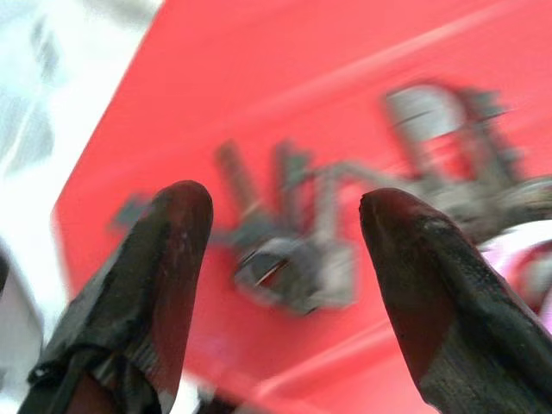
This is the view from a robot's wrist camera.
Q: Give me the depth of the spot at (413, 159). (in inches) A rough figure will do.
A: That's 5 inches.
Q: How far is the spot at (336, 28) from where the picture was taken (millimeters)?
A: Around 150 millimeters.
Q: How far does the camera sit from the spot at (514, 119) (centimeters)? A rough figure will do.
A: It's 13 centimeters away.
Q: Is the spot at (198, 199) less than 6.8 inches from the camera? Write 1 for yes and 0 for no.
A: 1
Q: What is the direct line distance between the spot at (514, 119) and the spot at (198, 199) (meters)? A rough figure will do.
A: ~0.12 meters
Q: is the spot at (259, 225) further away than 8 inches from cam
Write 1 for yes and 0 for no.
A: 0
